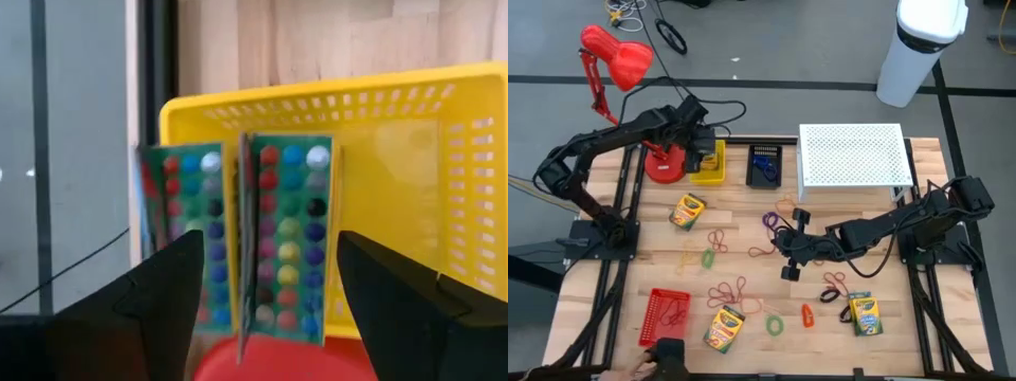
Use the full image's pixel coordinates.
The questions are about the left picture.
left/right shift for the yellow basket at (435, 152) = 10 centimeters to the right
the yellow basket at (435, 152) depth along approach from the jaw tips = 9 centimeters
